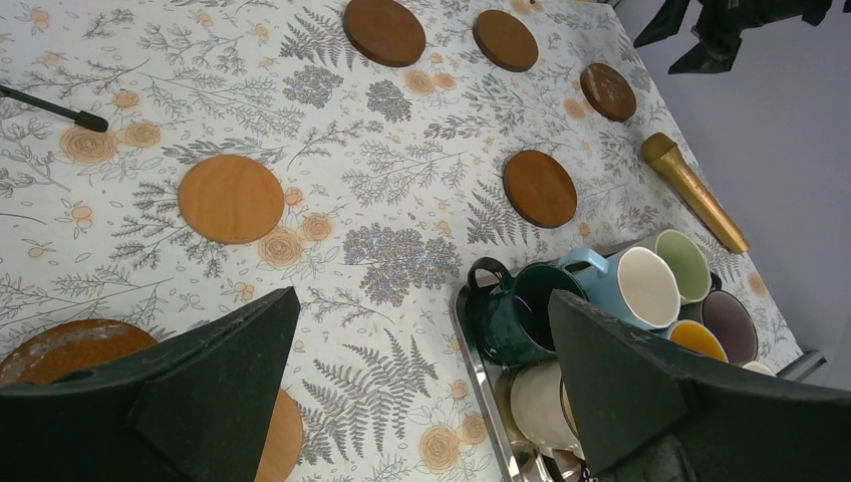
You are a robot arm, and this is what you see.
Operator: On which side of the dark green cup, left or right as the camera sees it, should a brace go so it doesn't tip when the gripper pushes it sideways?
Robot: Right
Operator: If the two vertical halves of the frame changed places, would the part of the flowery cloth at [214, 77] be found to the left of the centre line?
Robot: No
